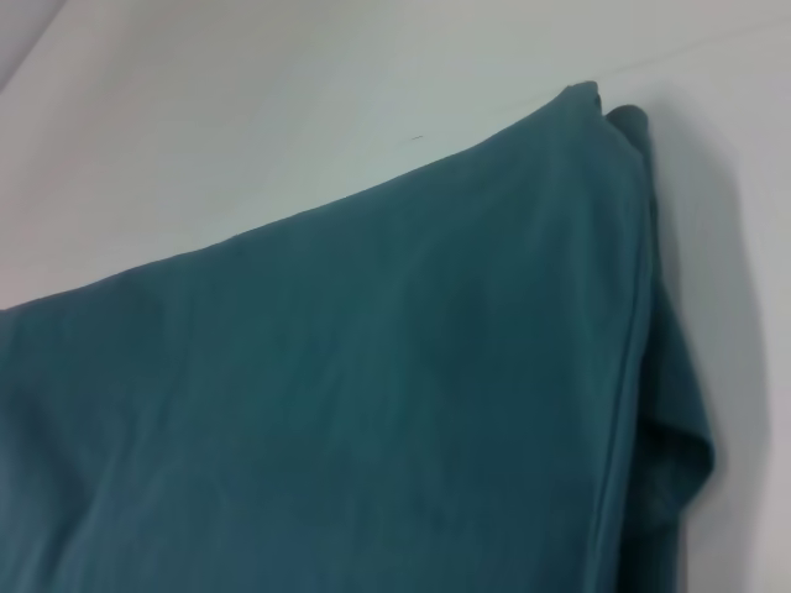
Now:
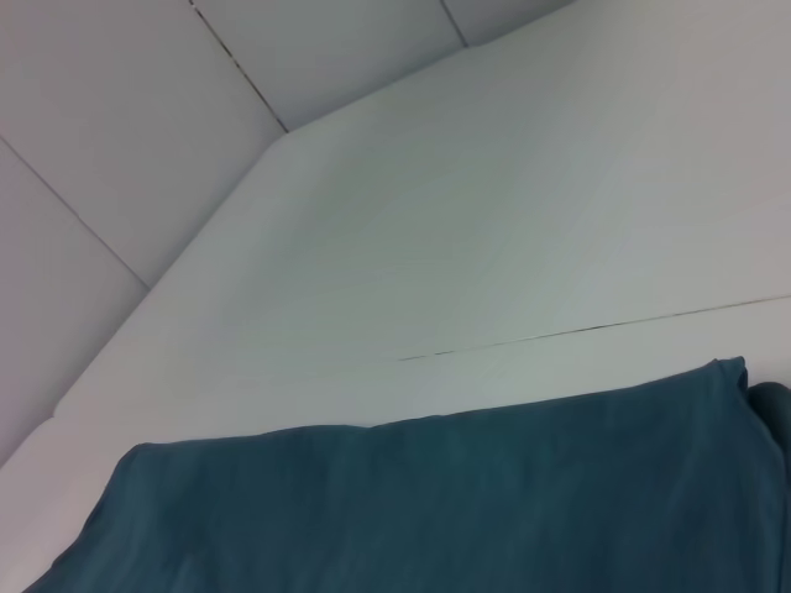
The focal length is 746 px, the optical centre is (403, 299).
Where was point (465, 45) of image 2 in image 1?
out of view
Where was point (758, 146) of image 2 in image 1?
out of view
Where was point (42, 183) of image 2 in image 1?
out of view
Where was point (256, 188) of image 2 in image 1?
[53, 49]
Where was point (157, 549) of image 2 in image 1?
out of view
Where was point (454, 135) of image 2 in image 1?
out of view
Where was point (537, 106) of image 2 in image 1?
out of view
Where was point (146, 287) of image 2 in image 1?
out of view
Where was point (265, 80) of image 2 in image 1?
out of view
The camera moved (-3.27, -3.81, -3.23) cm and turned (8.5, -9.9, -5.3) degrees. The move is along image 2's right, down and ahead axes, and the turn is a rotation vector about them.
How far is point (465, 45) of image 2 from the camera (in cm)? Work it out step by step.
Same point in image 1: out of view, so can't triangulate
Depth ≈ 100.4 cm
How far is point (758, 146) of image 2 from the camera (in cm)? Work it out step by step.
Same point in image 1: out of view, so can't triangulate
Depth ≈ 48.3 cm
